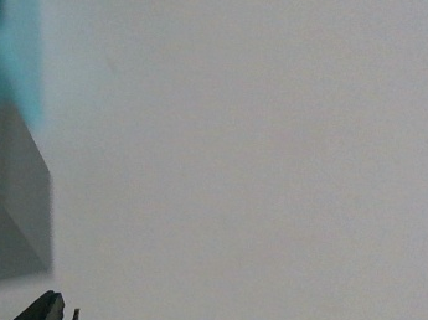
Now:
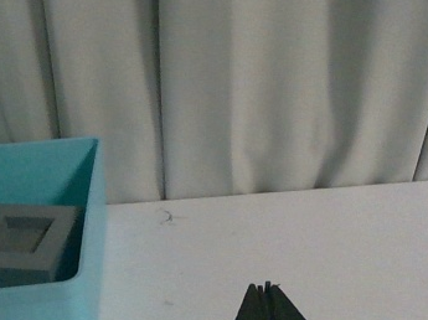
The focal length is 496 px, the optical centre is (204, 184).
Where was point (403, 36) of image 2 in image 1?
out of view
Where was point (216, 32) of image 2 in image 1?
out of view
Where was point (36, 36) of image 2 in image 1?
out of view
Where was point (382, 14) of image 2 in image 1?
out of view
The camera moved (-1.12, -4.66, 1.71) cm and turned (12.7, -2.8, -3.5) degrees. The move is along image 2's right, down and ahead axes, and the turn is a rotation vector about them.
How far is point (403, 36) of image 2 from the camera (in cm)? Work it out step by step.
Match in image 1: out of view, so can't triangulate
Estimated depth ≈ 52.1 cm
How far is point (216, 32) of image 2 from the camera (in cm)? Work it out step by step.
Match in image 1: out of view, so can't triangulate
Estimated depth ≈ 49.1 cm
